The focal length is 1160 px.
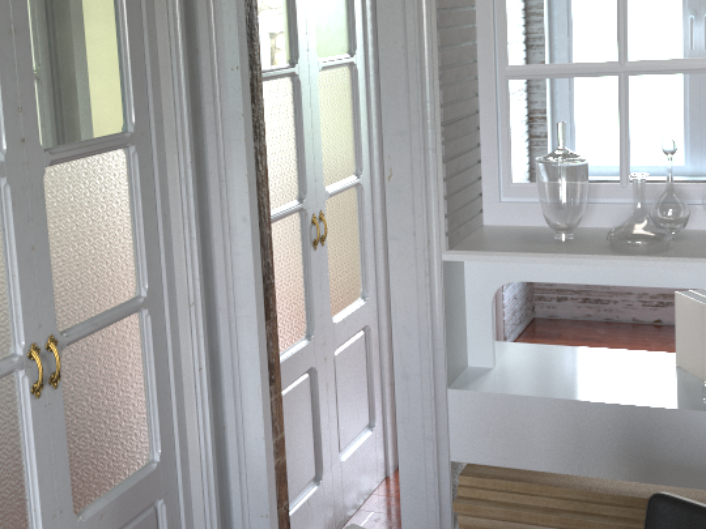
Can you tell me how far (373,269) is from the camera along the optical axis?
4.39 m

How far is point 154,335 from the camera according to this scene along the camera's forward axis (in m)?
2.91

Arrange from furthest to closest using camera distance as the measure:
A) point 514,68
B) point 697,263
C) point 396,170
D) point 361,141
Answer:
point 361,141, point 514,68, point 396,170, point 697,263

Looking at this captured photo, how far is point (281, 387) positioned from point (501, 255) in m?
1.09

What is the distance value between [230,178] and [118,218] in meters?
0.38

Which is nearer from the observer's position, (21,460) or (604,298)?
(21,460)

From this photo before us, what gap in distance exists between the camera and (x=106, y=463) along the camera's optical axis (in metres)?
2.76

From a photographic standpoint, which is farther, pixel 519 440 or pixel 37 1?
pixel 519 440

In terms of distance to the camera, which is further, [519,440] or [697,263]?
[519,440]

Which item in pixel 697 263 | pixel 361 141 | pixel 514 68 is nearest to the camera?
pixel 697 263

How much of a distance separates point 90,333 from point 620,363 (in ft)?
4.46

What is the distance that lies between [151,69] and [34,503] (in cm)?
107

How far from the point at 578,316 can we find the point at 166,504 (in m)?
4.07

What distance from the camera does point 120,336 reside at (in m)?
2.79

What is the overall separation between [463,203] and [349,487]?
1605 millimetres

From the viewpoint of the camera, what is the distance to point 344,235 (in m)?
4.15

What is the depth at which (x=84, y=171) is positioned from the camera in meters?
2.61

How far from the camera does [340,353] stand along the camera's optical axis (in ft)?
13.6

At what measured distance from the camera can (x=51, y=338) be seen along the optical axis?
8.18ft

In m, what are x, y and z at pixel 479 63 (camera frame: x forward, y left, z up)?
(3.05, -0.33, 0.53)

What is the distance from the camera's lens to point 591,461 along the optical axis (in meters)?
2.84

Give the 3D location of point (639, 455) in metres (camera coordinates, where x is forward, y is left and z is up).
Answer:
(2.80, -0.66, -0.44)

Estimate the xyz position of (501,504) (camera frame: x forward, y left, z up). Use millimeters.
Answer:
(2931, -358, -586)
